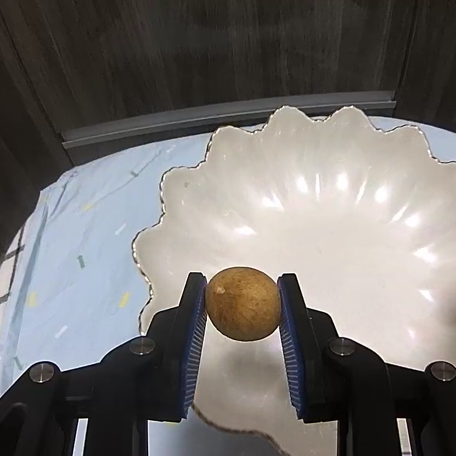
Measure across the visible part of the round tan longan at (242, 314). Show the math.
Actual size ≈ 2.6 cm
Edges: (242, 266), (242, 341)
Size in the image = 341 - 266 = 75 px
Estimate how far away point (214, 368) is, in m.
0.205
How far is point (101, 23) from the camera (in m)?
0.383
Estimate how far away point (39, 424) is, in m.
0.045
